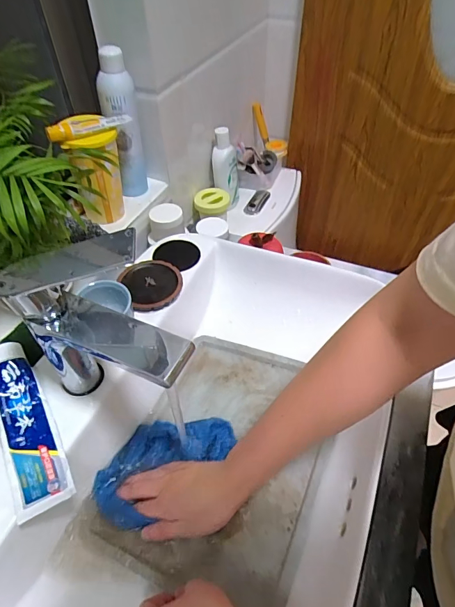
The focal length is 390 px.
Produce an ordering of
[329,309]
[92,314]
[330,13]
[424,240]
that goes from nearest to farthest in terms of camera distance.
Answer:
[92,314], [329,309], [330,13], [424,240]

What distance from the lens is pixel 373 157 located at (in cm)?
110.0

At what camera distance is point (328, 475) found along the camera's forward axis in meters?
0.433

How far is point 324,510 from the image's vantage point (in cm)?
40.7

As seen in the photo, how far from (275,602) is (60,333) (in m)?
0.322

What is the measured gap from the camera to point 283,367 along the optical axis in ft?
1.828

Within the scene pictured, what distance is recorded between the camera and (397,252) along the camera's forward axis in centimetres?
123.5

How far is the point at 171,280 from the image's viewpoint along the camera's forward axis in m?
0.556

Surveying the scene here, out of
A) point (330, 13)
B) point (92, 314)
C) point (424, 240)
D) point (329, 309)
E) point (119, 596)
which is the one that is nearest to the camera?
point (92, 314)

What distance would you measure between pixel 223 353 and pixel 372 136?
82.3 cm

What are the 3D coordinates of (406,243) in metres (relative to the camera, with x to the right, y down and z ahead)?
(0.558, -0.185, 1.210)

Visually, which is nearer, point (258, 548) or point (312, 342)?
point (258, 548)

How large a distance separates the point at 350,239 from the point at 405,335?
1032mm

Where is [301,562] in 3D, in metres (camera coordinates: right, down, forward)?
(0.072, 0.252, 0.379)

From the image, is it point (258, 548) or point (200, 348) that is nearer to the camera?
point (258, 548)

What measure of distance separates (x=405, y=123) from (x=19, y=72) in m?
0.939

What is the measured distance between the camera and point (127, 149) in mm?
685

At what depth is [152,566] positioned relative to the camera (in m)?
0.408

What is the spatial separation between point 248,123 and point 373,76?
37.1 centimetres

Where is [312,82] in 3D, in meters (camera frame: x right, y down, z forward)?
(0.230, -0.597, 1.049)

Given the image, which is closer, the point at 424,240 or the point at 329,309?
the point at 329,309

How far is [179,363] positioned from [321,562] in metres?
0.238

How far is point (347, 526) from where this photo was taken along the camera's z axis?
1.222ft
